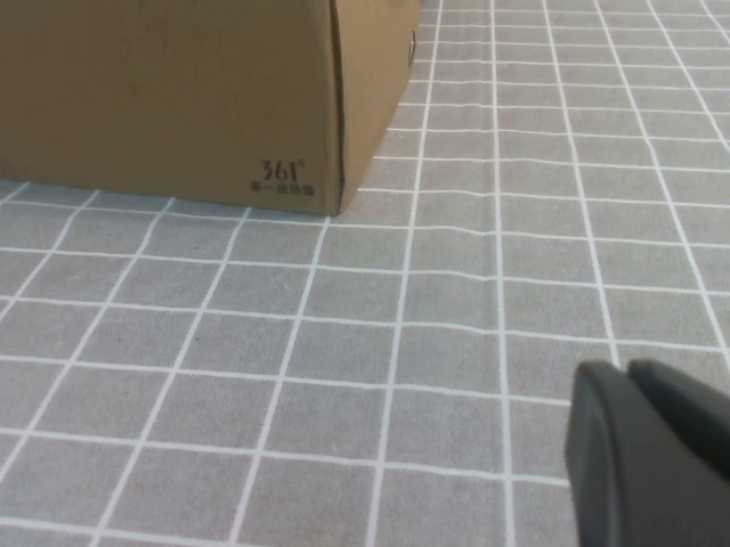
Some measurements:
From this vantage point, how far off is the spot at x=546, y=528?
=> About 9.6 inches.
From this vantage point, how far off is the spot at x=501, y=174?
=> About 16.7 inches.
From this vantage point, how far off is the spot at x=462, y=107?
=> About 19.5 inches.
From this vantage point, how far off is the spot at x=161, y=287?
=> About 13.7 inches.
